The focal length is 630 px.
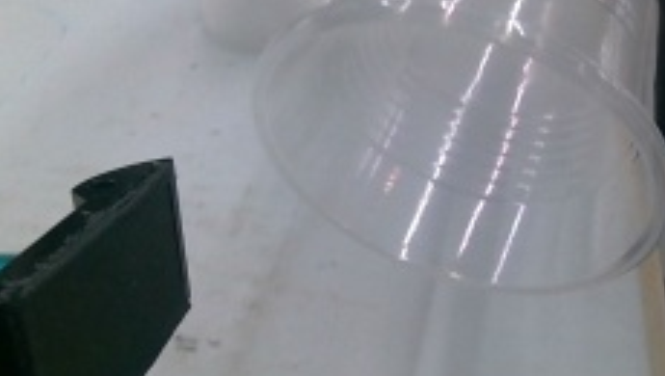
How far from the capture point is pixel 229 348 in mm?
222

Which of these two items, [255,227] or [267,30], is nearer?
[255,227]

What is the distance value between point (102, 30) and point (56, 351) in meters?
0.334

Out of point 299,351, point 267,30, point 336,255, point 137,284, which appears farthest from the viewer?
point 267,30

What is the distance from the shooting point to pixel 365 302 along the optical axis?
236mm

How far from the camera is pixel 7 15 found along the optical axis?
375 mm

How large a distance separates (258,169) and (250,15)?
0.089m

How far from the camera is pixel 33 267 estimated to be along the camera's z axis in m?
0.069

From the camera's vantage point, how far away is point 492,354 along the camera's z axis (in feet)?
0.717

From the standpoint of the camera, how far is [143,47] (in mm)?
358

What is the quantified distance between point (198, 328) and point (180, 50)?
0.183m

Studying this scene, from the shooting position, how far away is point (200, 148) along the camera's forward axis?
0.985 feet

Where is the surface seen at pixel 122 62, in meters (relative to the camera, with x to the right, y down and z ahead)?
(-0.111, -0.068, 0.348)

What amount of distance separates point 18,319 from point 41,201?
0.230 meters

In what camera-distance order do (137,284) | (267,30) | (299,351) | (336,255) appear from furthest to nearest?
1. (267,30)
2. (336,255)
3. (299,351)
4. (137,284)

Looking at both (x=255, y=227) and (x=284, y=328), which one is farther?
(x=255, y=227)

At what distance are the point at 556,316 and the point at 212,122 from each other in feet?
0.606

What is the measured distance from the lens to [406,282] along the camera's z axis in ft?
0.796

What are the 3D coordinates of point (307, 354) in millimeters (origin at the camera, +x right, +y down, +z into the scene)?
(-8, 58, 220)

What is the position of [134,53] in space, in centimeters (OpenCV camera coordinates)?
(-10.7, -7.4, 35.4)

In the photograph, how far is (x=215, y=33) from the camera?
349mm
